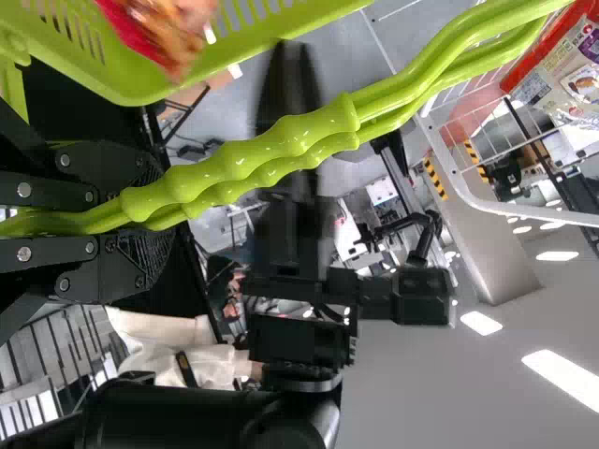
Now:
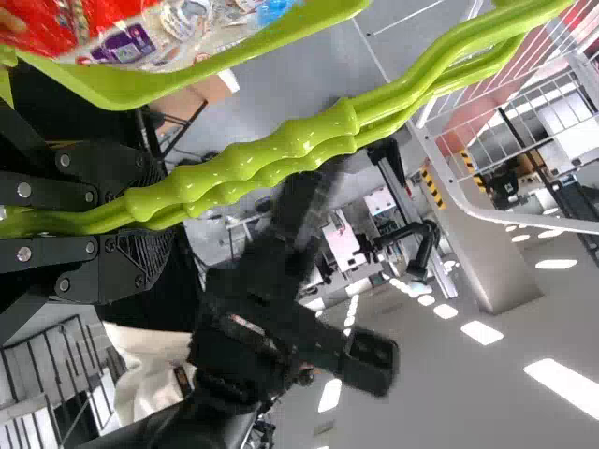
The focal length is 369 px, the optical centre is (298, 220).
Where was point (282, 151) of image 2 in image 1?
moved
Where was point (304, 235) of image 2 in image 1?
moved
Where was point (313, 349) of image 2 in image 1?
moved
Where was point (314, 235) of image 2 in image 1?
moved
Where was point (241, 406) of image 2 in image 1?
moved
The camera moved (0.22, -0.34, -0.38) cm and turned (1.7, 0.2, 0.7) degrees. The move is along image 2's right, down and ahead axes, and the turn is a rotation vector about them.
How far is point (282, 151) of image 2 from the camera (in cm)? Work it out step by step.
Same point in image 1: it moved, so can't triangulate
Estimated depth ~ 13.8 cm
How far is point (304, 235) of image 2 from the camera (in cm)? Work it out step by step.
Same point in image 1: it moved, so can't triangulate
Estimated depth ~ 26.0 cm
